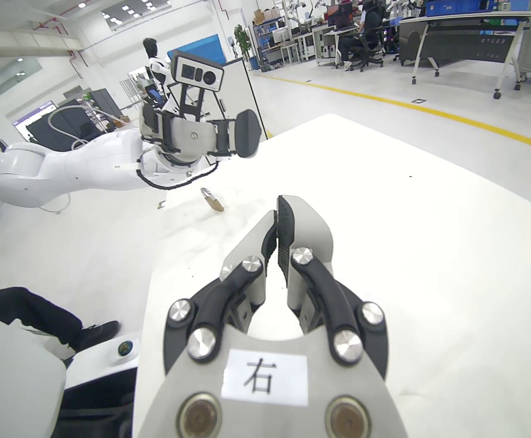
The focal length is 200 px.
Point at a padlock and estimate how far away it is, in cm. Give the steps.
Position in the image: (212, 200)
Edges: (201, 188), (221, 211)
Span in pixels = √((221 - 201)² + (211 - 188)²) = 30 px
Real span ≈ 6.9 cm
Distance from the camera = focal length × real span / span in pixels = 200 × 6.9 / 30 = 46.0 cm
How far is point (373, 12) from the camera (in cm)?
353.5
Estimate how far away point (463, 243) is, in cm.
23.5
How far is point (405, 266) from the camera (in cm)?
24.0
